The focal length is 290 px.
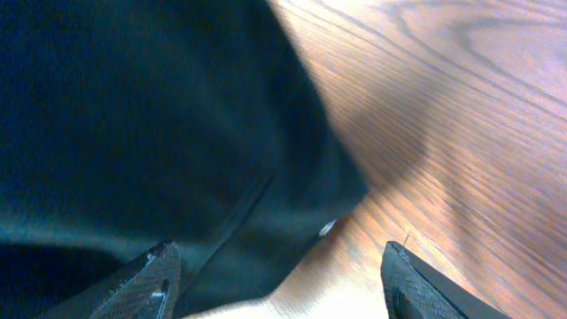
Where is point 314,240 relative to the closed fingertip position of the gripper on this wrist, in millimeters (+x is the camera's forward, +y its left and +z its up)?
(154, -29, -37)

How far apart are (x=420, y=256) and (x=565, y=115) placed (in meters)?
0.160

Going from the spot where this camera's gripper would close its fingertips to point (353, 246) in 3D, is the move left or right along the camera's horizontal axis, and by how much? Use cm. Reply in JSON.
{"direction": "right", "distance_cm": 6.3}

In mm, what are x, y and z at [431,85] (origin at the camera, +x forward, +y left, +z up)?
(286, -151, 73)

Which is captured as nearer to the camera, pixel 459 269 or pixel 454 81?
pixel 459 269

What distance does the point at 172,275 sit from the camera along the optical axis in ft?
0.291

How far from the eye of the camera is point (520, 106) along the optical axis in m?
0.242

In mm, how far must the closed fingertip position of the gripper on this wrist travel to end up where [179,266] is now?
34

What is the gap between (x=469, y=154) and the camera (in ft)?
0.796

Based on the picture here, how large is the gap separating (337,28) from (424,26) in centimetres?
10.8

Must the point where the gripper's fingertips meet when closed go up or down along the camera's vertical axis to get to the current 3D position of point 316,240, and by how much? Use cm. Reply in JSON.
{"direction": "down", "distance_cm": 3.8}

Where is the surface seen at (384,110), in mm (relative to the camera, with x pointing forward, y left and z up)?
(296, -107, 49)

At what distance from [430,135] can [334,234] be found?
0.127 m

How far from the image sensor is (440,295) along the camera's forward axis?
0.062 meters

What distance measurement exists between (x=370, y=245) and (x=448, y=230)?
0.201ft

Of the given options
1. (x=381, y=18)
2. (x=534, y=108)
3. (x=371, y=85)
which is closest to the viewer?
(x=534, y=108)

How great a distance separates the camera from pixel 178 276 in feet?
0.309

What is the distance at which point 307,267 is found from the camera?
25.7cm

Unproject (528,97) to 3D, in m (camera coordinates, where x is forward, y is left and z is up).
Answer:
(0.243, -0.211, 0.051)

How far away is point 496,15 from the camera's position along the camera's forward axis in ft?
0.952

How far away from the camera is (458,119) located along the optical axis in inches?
10.22

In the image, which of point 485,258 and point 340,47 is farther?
point 340,47

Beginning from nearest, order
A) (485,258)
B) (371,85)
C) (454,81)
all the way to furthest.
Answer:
(485,258) < (454,81) < (371,85)

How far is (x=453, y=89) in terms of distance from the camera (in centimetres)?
27.5

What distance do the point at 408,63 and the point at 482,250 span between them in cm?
19.7
